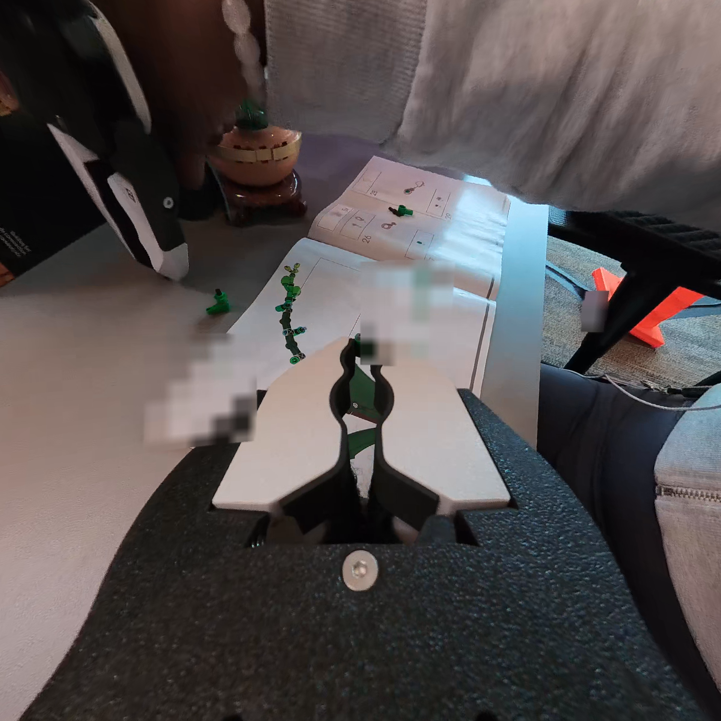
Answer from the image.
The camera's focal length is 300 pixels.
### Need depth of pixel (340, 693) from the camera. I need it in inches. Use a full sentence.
The camera sees pixel (340, 693) at a depth of 1.5 in.

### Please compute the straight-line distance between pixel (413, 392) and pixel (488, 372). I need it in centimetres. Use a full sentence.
A straight line from pixel (413, 392) to pixel (488, 372) would be 14.2 cm long.

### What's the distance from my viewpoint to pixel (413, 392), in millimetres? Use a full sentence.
Relative to the camera, pixel (413, 392) sits at a depth of 93 mm.

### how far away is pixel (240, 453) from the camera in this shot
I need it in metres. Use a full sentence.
The depth of pixel (240, 453) is 0.075 m.

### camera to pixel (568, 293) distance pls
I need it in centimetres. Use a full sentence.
Pixel (568, 293) is at a depth of 136.7 cm.

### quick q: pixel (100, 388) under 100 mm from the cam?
no

